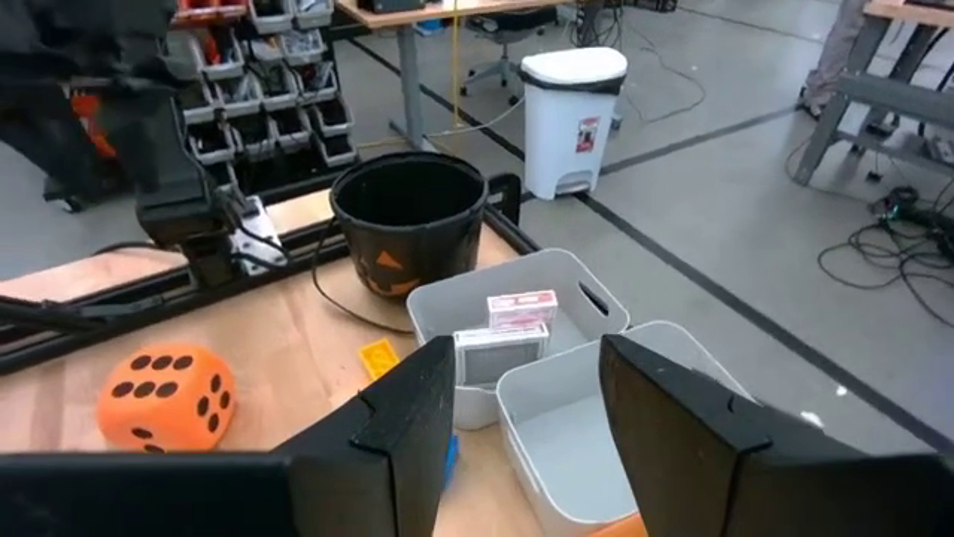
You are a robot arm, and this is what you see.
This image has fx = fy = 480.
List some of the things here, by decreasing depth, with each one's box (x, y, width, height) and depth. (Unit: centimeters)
1. office chair: [459, 6, 98, 89]; 305.2 cm
2. gray storage bin rack: [318, 134, 40, 33]; 226.7 cm
3. gray storage bin rack: [310, 95, 43, 42]; 217.8 cm
4. gray storage bin rack: [270, 107, 43, 44]; 212.2 cm
5. gray storage bin rack: [292, 61, 46, 43]; 203.5 cm
6. gray storage bin rack: [258, 64, 42, 48]; 200.4 cm
7. white trash can: [520, 48, 108, 152]; 199.4 cm
8. gray storage bin rack: [215, 73, 49, 45]; 192.8 cm
9. gray storage bin rack: [279, 30, 49, 36]; 191.3 cm
10. black pumpkin bucket: [331, 152, 156, 146]; 64.9 cm
11. gray plastic bin: [407, 249, 222, 181]; 52.9 cm
12. red and white box: [487, 289, 72, 39]; 46.1 cm
13. gray plastic bin: [498, 321, 252, 216]; 44.4 cm
14. orange object: [97, 345, 139, 108]; 39.5 cm

